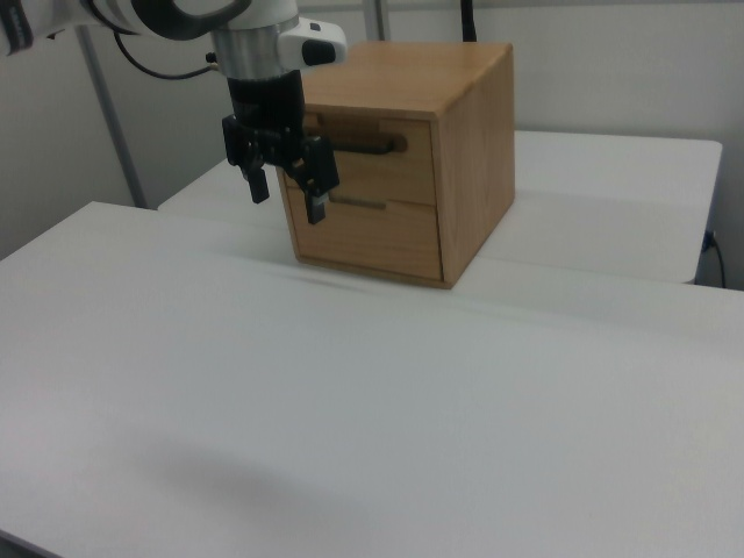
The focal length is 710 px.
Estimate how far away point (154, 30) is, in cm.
58.9
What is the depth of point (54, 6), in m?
0.625
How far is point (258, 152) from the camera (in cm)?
77.2
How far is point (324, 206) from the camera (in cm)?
77.4
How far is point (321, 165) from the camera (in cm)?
72.7
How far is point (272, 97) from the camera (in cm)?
69.9
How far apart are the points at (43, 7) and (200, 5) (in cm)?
14.8
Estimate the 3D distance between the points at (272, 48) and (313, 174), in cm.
13.2
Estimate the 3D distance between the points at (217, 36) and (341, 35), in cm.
11.9
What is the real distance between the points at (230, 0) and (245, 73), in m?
0.085
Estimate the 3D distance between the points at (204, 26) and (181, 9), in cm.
2.8
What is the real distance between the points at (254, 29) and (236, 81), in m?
0.075
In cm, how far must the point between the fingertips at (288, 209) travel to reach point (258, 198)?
4.4
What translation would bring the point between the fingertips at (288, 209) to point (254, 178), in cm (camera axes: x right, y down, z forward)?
-4.1, -3.6, 0.2
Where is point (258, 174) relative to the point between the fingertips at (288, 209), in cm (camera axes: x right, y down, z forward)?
-3.6, -4.1, 0.6
